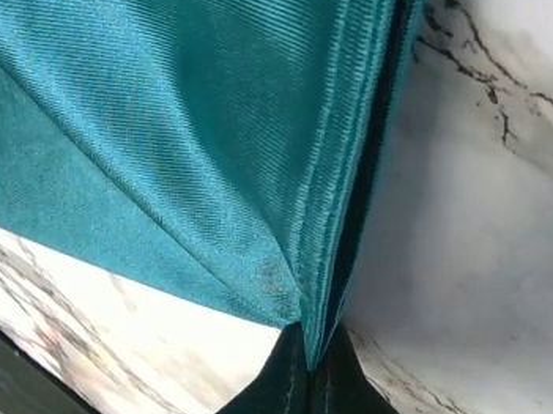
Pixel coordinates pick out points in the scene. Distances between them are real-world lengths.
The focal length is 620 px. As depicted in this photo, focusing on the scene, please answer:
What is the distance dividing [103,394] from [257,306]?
0.162 metres

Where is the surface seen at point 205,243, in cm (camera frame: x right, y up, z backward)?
(-1.6, -0.9, -14.6)

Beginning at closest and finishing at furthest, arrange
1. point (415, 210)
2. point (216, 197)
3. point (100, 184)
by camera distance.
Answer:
point (415, 210) < point (216, 197) < point (100, 184)

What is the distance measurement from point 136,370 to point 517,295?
0.556 ft

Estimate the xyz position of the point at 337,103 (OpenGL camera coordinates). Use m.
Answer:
(0.010, 0.017, -0.100)

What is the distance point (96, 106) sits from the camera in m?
0.138

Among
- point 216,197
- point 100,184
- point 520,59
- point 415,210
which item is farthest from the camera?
point 100,184

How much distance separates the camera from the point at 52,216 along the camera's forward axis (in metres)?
0.183

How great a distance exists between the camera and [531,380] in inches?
4.71

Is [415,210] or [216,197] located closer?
[415,210]

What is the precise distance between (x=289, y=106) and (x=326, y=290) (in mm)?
38

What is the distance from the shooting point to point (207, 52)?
0.365ft

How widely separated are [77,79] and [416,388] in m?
0.103

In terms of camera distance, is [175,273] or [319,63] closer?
[319,63]

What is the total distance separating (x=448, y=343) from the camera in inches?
4.99

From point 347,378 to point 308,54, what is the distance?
5.4 cm

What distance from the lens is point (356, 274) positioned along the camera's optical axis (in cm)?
12.8

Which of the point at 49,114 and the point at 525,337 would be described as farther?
the point at 49,114

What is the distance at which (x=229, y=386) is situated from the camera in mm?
202

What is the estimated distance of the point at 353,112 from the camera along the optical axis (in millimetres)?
99

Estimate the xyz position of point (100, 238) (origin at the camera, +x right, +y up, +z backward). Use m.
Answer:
(-0.048, -0.009, -0.177)

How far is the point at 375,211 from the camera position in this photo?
113mm

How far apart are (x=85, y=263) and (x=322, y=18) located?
0.431 feet
